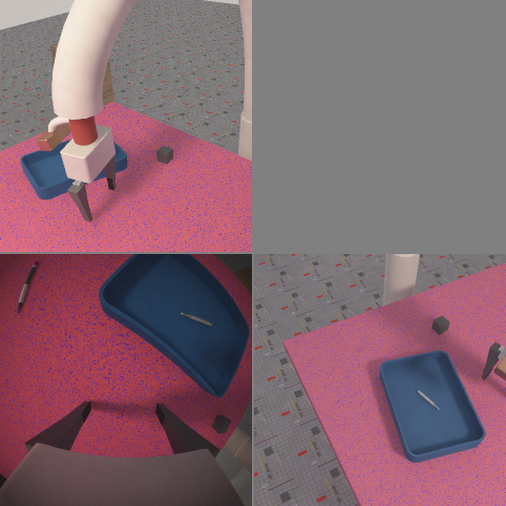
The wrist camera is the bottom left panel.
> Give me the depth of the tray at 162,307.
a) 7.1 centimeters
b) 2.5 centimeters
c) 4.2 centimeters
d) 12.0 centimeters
d)
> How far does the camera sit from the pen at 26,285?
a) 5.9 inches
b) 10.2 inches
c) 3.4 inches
c)
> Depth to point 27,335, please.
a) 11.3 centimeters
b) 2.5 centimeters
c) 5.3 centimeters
a)
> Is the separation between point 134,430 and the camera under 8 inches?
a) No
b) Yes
b)
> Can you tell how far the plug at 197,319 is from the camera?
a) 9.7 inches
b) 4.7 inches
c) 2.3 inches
b)
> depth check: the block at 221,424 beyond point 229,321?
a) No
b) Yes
b)
